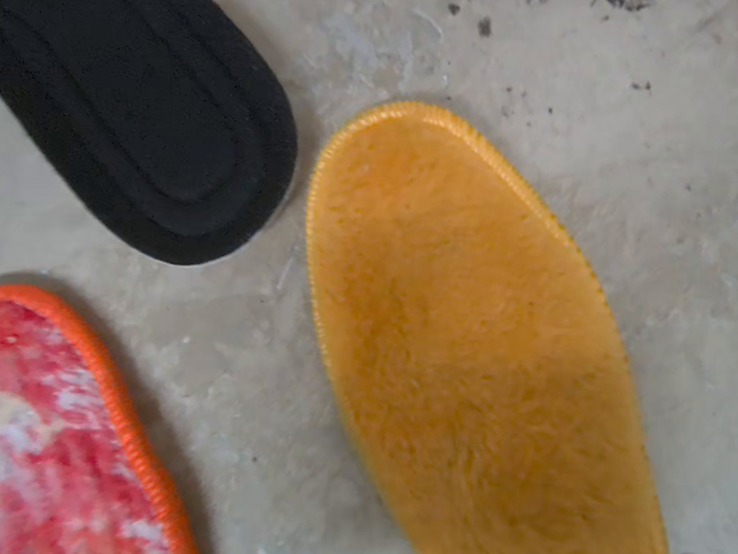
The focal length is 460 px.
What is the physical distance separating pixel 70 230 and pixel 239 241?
0.059 meters

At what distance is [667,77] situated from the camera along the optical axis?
0.434 feet

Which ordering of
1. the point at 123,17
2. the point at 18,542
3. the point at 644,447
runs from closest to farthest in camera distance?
1. the point at 644,447
2. the point at 18,542
3. the point at 123,17

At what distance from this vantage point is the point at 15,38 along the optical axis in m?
0.171

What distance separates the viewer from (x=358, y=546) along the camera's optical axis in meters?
0.128

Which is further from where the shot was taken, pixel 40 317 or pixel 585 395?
pixel 40 317

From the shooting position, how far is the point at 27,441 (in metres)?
0.146

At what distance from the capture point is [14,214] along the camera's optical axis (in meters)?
0.170

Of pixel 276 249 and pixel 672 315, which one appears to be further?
pixel 276 249

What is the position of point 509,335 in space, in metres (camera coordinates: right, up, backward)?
(0.039, -0.015, -0.123)

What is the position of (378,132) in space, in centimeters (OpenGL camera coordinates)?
(0.4, 3.9, -14.0)

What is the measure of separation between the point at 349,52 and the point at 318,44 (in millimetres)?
10

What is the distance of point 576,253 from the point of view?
12.3 centimetres

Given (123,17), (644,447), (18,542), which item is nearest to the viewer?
(644,447)

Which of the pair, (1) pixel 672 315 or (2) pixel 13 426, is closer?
(1) pixel 672 315

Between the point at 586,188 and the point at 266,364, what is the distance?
0.107 m

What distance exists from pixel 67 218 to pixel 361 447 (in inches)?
4.62

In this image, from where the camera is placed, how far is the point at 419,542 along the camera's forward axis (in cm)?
12.0

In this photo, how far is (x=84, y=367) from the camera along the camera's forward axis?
0.147 m

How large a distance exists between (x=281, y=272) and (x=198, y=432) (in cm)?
5.1

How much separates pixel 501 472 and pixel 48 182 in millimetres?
166

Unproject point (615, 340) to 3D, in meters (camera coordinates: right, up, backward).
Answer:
(0.068, -0.016, -0.117)

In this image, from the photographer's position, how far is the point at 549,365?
0.119 m
